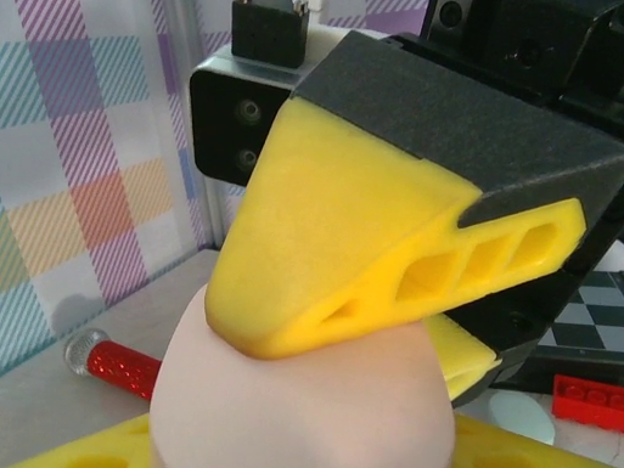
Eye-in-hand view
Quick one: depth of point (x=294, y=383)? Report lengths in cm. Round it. 6 cm
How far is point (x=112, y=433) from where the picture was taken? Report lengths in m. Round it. 0.07 m
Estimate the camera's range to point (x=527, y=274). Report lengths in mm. 81 mm
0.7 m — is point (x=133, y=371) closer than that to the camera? yes
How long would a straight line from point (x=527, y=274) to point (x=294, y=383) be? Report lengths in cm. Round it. 4 cm
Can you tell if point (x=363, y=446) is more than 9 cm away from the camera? no
